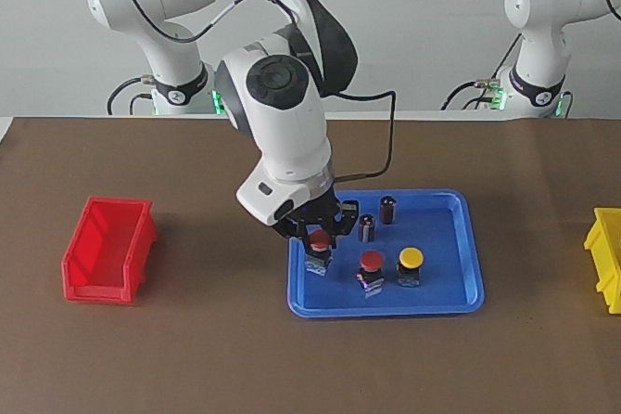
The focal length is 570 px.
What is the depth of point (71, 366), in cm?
90.9
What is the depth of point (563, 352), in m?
0.938
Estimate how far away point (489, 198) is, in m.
1.126
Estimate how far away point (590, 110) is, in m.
2.109
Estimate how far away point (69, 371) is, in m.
0.905
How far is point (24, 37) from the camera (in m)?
1.752
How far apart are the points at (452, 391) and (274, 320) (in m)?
0.314
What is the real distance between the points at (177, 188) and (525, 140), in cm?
72.6
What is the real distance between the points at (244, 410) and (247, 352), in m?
0.095
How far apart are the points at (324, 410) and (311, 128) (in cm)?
45.5
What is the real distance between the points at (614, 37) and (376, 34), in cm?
77.5
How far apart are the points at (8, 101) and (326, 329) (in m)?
1.654
